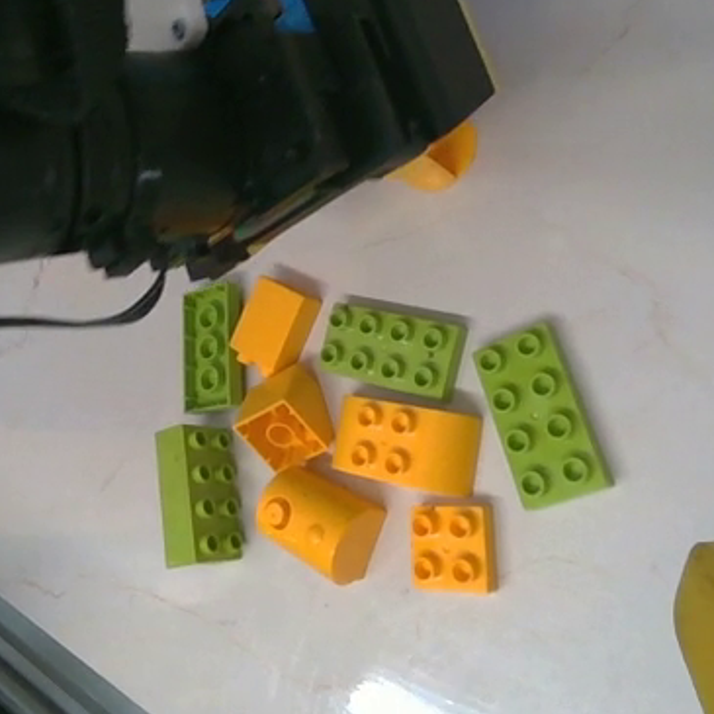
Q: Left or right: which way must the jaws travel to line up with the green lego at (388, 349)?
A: right
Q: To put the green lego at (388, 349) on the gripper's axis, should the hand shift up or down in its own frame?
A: down
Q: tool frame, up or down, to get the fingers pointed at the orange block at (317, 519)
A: down
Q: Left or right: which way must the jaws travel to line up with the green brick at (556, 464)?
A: right
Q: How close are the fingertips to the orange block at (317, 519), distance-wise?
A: around 22.4 cm
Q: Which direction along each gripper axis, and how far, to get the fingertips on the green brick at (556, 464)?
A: 9.5 cm to the right, 10.5 cm down, 15.2 cm forward
